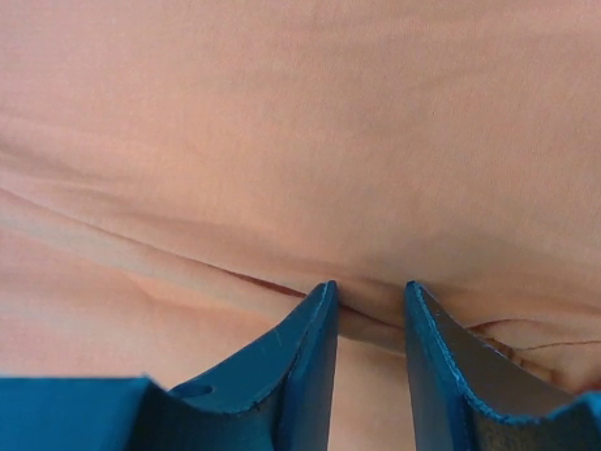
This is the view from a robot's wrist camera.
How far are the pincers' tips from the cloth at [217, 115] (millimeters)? 69 millimeters
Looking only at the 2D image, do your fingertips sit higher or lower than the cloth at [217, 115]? lower
